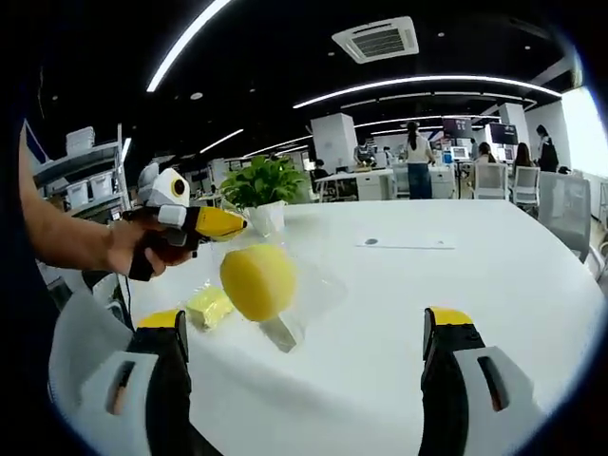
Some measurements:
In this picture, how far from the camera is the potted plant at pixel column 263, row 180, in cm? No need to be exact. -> about 75 centimeters
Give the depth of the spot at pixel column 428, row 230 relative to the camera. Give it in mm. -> about 555 millimeters
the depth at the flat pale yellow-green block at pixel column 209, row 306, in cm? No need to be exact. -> about 32 centimeters
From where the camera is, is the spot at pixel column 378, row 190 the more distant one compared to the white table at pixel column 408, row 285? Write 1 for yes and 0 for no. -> 1
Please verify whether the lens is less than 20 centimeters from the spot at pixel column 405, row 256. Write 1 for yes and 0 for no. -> 0
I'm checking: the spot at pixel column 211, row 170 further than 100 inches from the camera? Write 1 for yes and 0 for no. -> 1
